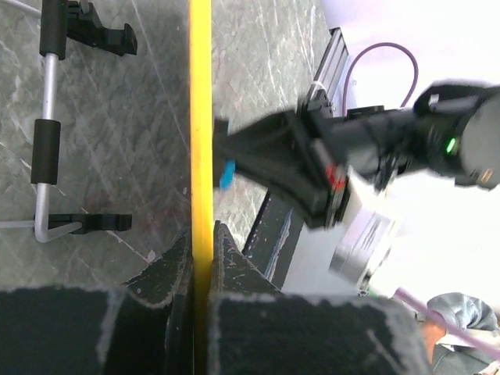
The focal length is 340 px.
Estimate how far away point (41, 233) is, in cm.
13.8
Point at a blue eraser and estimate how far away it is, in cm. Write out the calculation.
Position in the image: (229, 167)
Opposite edges: (223, 189), (232, 161)
Apparent size = √((232 - 223)² + (189 - 161)²) = 29 px
Real size ≈ 2.8 cm
Distance from the camera = focal length × real size / apparent size = 340 × 2.8 / 29 = 32.8 cm
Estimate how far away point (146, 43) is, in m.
0.324
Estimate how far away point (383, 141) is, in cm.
27.4
